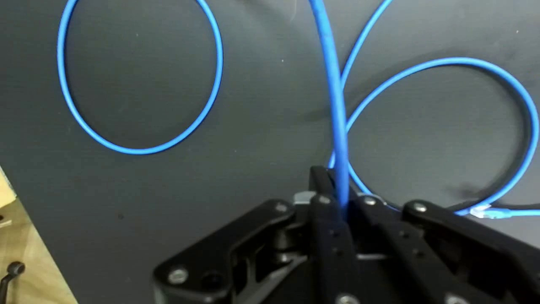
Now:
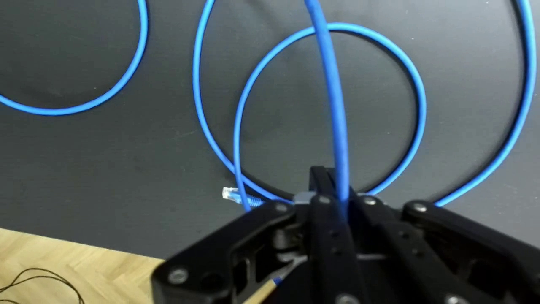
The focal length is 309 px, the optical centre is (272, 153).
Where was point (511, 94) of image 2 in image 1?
out of view
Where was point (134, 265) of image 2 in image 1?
out of view
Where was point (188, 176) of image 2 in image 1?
hidden
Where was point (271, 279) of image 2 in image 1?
moved
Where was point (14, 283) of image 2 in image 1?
out of view
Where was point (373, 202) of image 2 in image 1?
on the gripper
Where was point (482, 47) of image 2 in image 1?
out of view
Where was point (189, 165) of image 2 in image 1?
hidden
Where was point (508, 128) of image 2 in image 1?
out of view
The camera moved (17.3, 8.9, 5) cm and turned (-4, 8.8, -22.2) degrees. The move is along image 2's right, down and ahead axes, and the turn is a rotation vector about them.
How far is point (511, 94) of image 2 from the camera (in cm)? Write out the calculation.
In image 1: out of view, so can't triangulate
Depth by eye ≈ 27.0 cm
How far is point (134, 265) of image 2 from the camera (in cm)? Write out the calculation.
In image 1: out of view, so can't triangulate
Depth by eye ≈ 131.7 cm
